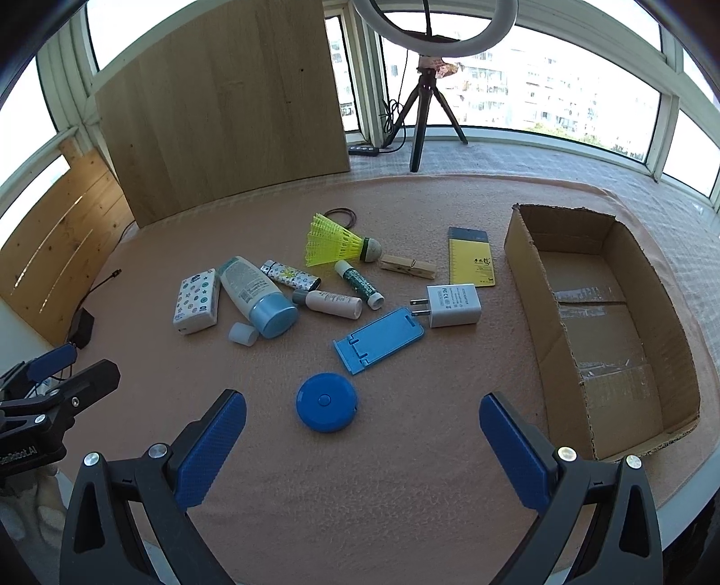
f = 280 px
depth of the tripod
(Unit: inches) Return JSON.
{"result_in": 13.9}
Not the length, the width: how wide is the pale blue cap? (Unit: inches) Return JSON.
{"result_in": 1.6}
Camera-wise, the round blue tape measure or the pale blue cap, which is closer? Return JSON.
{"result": "round blue tape measure"}
